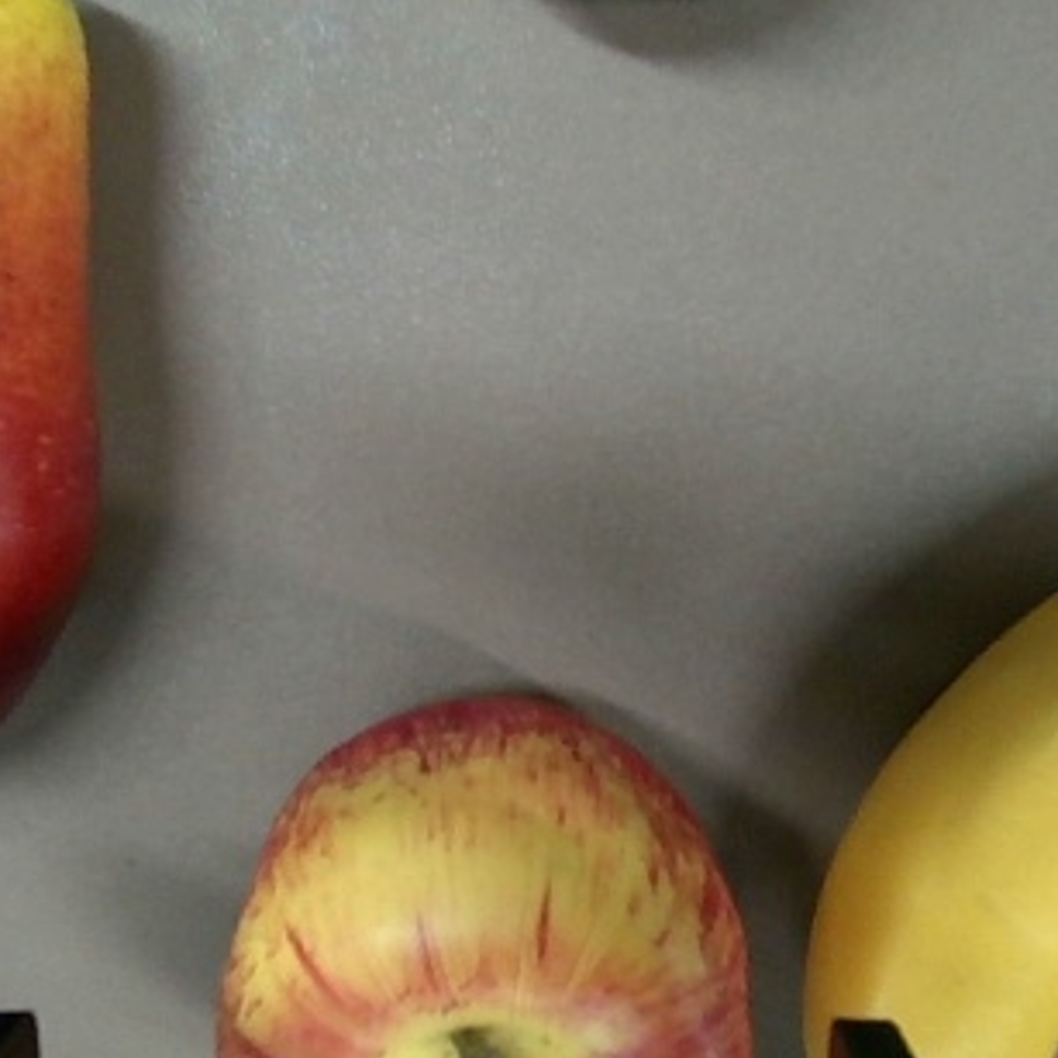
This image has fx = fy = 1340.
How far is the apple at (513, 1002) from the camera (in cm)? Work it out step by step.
Physical size ≈ 6.5 cm
Opposite edges: (218, 1002), (749, 1002)
Size in the image = 749 - 218 = 531 px
Depth = focal length · physical size / size in the image = 1340 · 6.5 / 531 = 16.4 cm
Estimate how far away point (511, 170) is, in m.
0.198
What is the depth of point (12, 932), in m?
0.224
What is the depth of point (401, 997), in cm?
15.3
